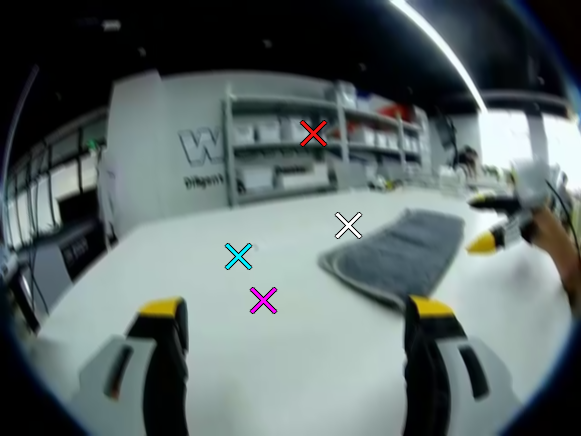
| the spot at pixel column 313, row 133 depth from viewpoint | 9.8 feet |
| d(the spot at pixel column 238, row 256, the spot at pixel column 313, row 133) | 10.0 feet |
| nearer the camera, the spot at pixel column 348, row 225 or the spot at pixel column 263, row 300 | the spot at pixel column 263, row 300 |
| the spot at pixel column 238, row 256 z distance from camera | 1.2 feet |
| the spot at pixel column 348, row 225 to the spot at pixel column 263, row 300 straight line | 1.1 feet |
